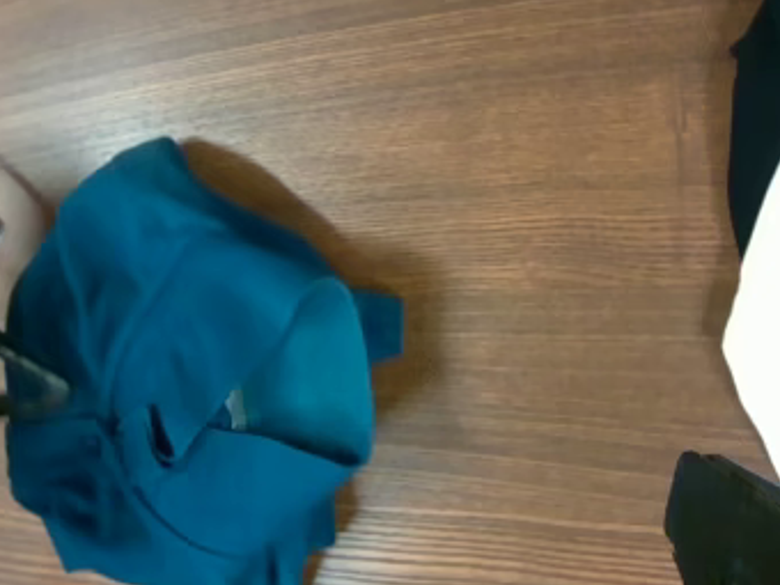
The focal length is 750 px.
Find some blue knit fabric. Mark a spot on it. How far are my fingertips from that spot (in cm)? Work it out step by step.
Where the fingertips would meet: at (326, 487), depth ≈ 9.5 cm
Blue knit fabric: at (184, 308), depth ≈ 39.5 cm
Ahead = object depth − fingertip depth = 39.5 − 9.5 = 30.0 cm
Right of the fingertips ≈ -7.6 cm
Down from the fingertips ≈ 1.5 cm
Straight-line distance = √(ahead² + right² + down²) = √(30.0² + (-7.6)² + 1.5²) = 31.0 cm
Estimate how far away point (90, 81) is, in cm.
49.0
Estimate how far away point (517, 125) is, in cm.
38.8
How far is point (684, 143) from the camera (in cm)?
35.8
